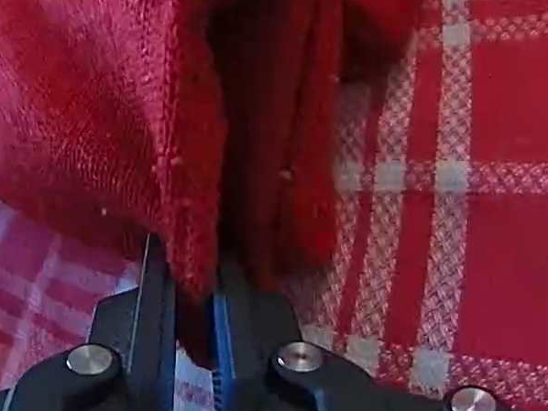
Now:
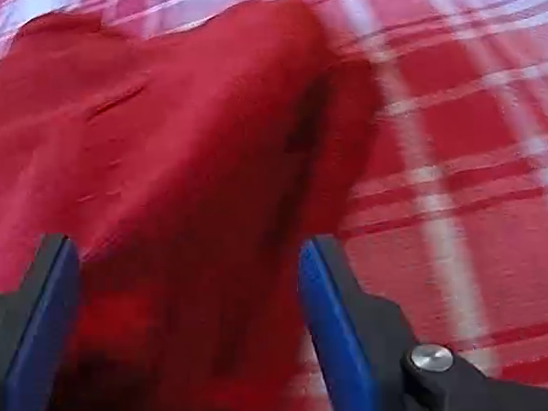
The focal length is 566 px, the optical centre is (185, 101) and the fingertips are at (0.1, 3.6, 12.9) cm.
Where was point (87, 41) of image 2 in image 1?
out of view
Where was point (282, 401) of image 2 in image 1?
[413, 11]
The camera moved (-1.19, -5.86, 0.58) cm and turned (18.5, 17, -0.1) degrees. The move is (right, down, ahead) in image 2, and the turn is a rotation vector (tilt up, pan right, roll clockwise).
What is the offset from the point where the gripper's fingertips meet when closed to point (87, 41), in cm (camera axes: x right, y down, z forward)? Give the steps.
Match in image 1: out of view, so can't triangulate
Depth ≈ 30.6 cm
Right of the camera = (x − centre x) × depth ÷ focal length = (87 − 185) × 30.6 ÷ 566 = -5.3 cm
Down from the camera = (y − centre y) × depth ÷ focal length = (41 − 101) × 30.6 ÷ 566 = -3.2 cm
Offset = (right, down, depth) − fingertips = (-5.3, -3.2, 30.6) − (0.1, 3.6, 12.9) = (-5.4, -6.8, 17.7) cm
If I closed now, would that point be between the fingertips? no
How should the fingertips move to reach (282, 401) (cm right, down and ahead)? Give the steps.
Match in image 1: (413, 11)
Lens distortion: too large to triangulate
Depth ≈ 13.4 cm
Right of the camera ≈ 2.6 cm
Down from the camera ≈ 8.0 cm
Offset = (right, down, depth) − fingertips = (2.6, 8.0, 13.4) − (0.1, 3.6, 12.9) = (2.5, 4.4, 0.5) cm
If I closed now, would that point be between the fingertips? no
